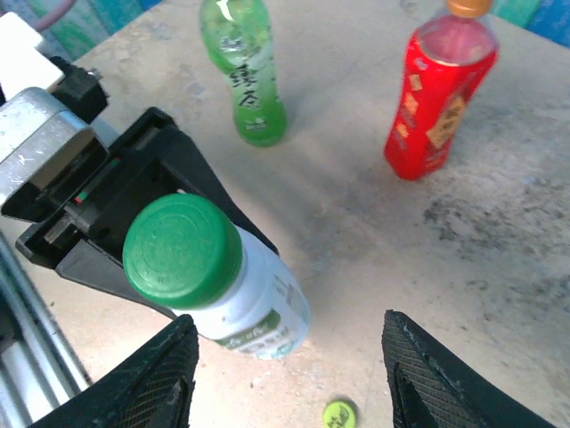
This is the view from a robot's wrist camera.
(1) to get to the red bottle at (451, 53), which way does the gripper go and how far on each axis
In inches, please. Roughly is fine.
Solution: Right 5in, up 2in and forward 9in.
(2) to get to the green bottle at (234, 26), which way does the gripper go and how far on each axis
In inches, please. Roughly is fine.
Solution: Left 2in, up 3in and forward 11in.
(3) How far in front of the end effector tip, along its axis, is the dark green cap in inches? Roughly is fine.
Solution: ~1in.
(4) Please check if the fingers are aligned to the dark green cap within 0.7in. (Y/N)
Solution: N.
